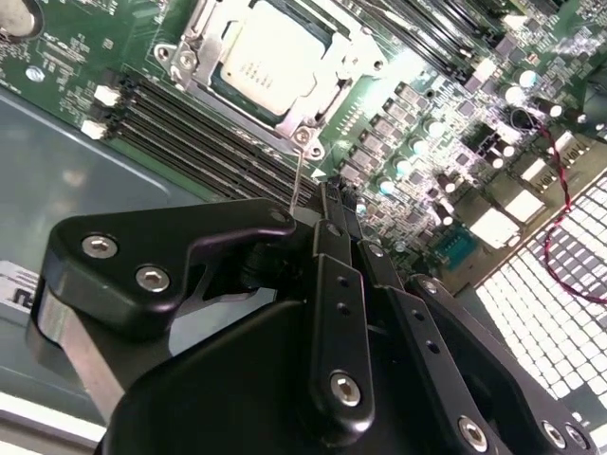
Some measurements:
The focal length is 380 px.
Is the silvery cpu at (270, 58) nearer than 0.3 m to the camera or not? yes
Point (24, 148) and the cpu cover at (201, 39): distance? 0.119 m
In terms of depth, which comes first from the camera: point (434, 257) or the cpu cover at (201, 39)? the cpu cover at (201, 39)
